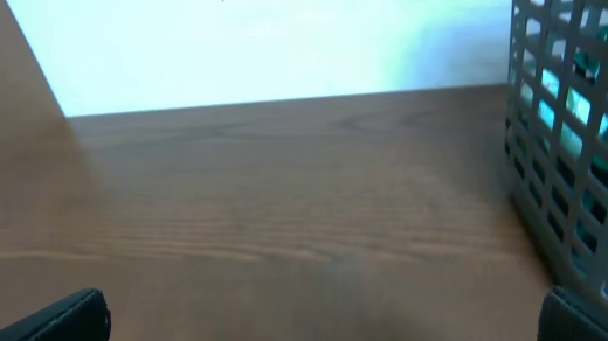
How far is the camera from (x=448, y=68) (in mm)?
588

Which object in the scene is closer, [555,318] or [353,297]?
[555,318]

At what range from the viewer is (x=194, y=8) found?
57.6 centimetres

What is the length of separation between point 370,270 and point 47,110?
2.143ft

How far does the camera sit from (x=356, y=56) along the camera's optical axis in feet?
1.94

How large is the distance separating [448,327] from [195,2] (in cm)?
54.3

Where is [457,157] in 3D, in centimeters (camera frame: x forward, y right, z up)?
(44.4, 17.7, 1.5)

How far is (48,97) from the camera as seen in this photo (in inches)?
26.43

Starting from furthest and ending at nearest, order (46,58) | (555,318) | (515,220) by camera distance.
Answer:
(46,58) → (515,220) → (555,318)

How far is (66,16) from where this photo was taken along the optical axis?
0.60 m

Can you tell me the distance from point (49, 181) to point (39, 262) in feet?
0.58

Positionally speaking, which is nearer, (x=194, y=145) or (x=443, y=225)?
(x=443, y=225)

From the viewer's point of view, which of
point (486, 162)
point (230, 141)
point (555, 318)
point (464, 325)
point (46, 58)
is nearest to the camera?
point (555, 318)

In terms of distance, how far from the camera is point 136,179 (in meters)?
0.49

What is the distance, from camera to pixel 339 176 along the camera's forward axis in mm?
440

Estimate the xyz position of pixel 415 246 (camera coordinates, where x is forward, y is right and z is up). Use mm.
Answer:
(337, 98, -68)

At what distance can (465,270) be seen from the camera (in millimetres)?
309

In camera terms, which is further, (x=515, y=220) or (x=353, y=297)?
(x=515, y=220)

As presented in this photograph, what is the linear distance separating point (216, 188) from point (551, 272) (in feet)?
1.11

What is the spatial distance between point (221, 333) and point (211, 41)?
46.4cm

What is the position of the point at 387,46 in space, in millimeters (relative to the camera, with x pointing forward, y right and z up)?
(579, 126, 187)

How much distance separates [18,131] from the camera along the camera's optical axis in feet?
1.99

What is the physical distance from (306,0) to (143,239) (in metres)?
0.40
